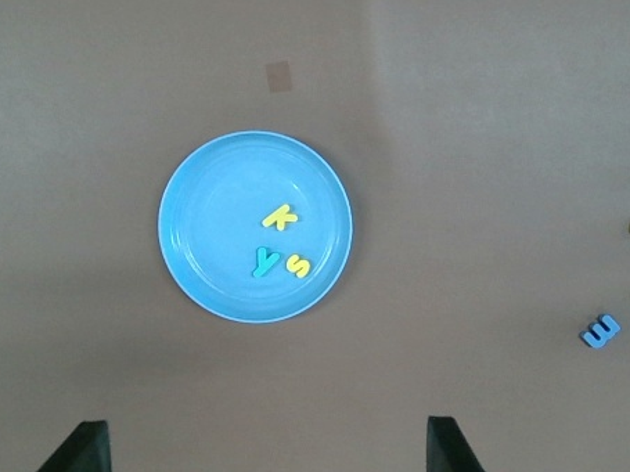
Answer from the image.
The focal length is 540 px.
How far does the camera sit from the spot at [414, 323]?
Answer:
~58.7 centimetres.
The spot at [490, 151] and the spot at [475, 427]: distance?
Answer:
~30.4 centimetres.
Can you tell how far the spot at [594, 123] is from the camera?
Answer:
~56.2 centimetres.
Let me check the distance from the spot at [373, 294] to the spot at [414, 323].
Answer:
~5.6 centimetres.
